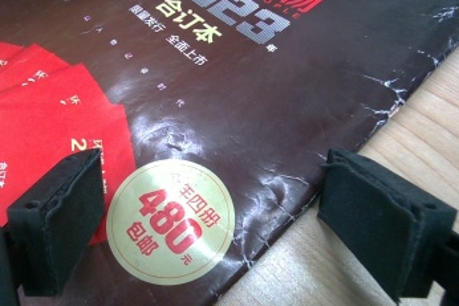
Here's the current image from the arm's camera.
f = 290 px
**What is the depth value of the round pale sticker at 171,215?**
9.6 cm

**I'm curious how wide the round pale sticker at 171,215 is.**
4.2 cm

